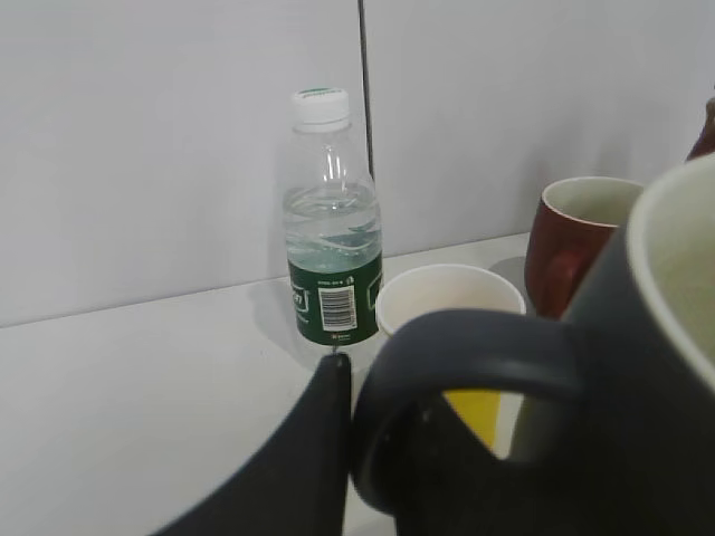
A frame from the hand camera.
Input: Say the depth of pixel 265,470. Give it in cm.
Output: 7.5cm
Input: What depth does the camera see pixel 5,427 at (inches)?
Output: 12.8in
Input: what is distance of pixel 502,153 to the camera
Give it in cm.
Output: 46.3cm
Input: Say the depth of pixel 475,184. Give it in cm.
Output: 47.0cm
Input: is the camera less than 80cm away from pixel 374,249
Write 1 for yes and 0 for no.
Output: 1
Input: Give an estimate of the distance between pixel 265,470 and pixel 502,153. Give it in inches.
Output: 16.7in
